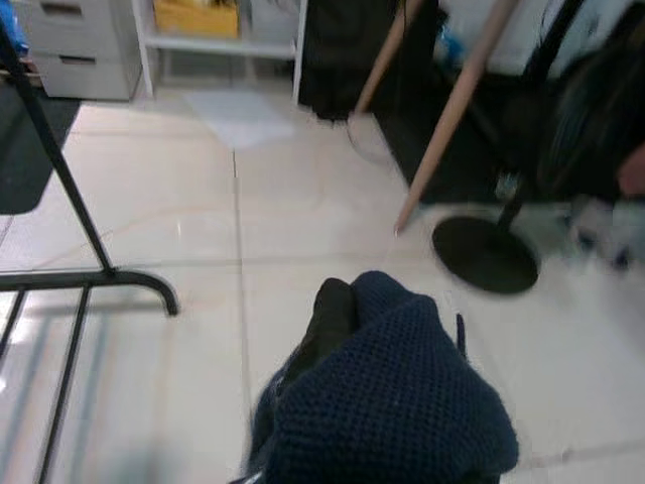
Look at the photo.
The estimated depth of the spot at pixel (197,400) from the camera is 76.8 cm.
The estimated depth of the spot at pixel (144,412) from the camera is 74.0 cm.
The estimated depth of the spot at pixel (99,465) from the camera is 67.4 cm.
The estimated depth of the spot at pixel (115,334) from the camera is 82.9 cm.
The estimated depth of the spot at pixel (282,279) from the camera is 97.6 cm.
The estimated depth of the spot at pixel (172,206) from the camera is 106.7 cm.
